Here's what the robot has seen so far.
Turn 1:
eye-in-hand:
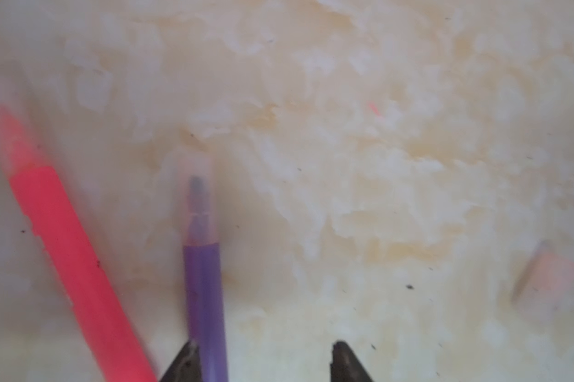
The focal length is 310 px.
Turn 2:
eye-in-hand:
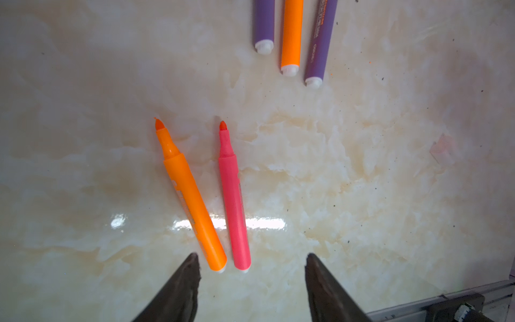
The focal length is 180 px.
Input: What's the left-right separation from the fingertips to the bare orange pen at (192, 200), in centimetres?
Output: 4.2 cm left
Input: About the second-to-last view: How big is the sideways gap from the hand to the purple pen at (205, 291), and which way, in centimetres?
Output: 2.2 cm left
